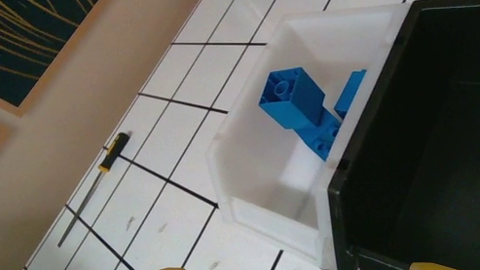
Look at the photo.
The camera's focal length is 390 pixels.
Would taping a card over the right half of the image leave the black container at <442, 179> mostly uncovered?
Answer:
no
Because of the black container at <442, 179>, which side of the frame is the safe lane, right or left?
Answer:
left
